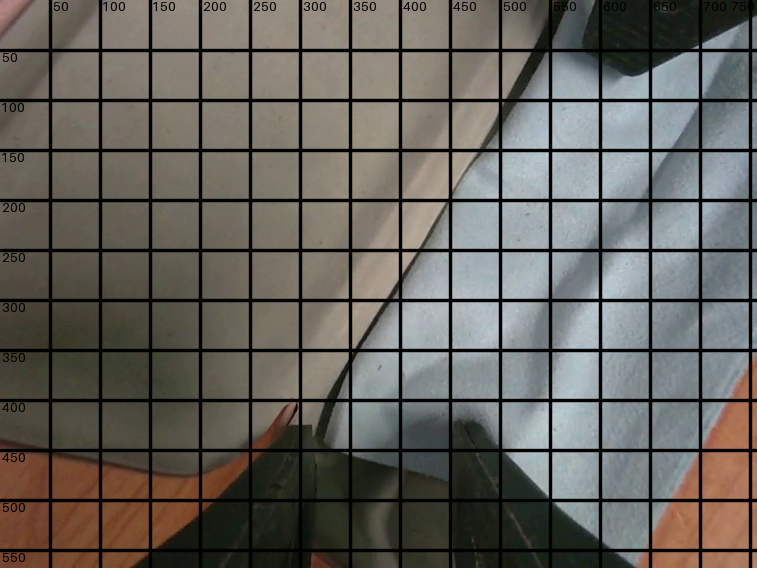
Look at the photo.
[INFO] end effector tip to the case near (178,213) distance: 9.1 cm.
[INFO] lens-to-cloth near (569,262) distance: 11.0 cm.
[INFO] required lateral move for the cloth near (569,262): Right.
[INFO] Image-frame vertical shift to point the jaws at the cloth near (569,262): Up.
